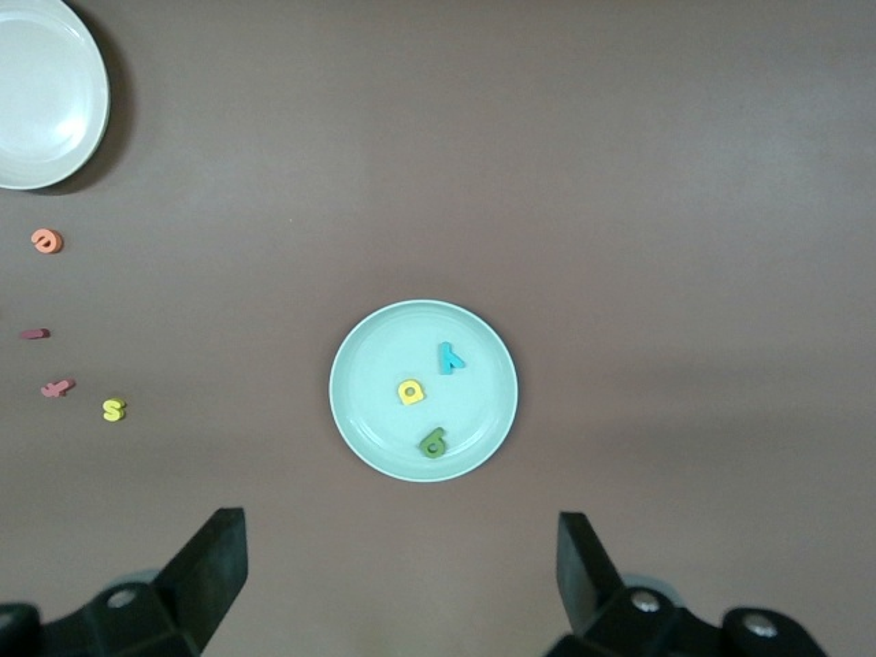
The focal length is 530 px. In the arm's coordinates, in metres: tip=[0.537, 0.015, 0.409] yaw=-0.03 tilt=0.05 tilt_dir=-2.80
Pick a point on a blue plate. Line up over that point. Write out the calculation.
Blue plate: at (435, 345)
Where the gripper would land: (444, 336)
Gap right in the picture ≈ -0.011 m
Gap up in the picture ≈ -0.010 m
Picture right, in the arm's axes = (cos(yaw), sin(yaw)) = (cos(-0.03), sin(-0.03)) = (1.000, -0.030)
Picture up, in the arm's axes = (-sin(yaw), cos(yaw)) = (0.030, 1.000)
Move = gap right × picture right + gap up × picture up = -0.011 × (1.000, -0.030) + (-0.010) × (0.030, 1.000) = (-0.011, -0.010) m
New position = tip + move = (0.537, 0.015) + (-0.011, -0.010) = (0.526, 0.005) m
Distance to move = √((-0.011)² + (-0.010)²) = 0.015 m
Lined up before moving (within 0.02 m)? 0.015 < 0.02, so yes
